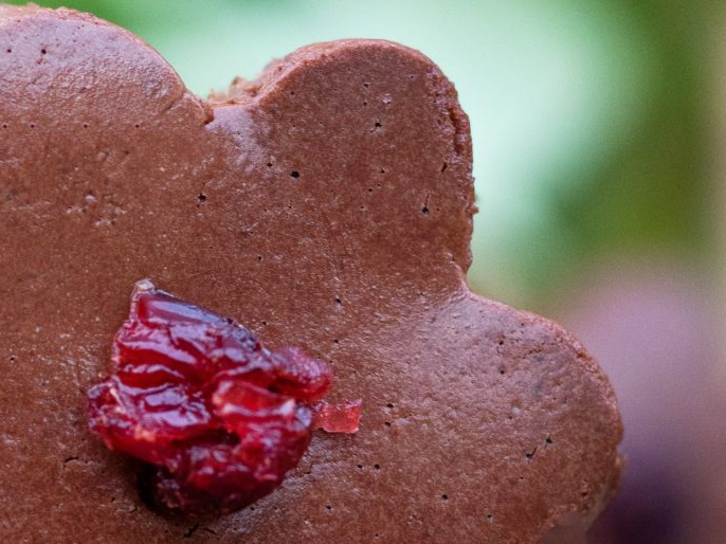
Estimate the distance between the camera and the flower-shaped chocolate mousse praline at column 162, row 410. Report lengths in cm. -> It's about 18 centimetres away.
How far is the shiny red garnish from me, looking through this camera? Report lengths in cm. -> It's 18 centimetres away.
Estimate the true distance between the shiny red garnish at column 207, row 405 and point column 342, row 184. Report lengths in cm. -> It comes to 2 centimetres.
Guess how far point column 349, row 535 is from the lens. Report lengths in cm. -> Point column 349, row 535 sits about 19 centimetres away.
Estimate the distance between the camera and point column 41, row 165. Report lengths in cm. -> It's 18 centimetres away.
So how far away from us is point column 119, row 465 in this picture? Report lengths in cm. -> Approximately 18 centimetres.
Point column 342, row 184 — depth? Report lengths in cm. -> 19 centimetres or so.
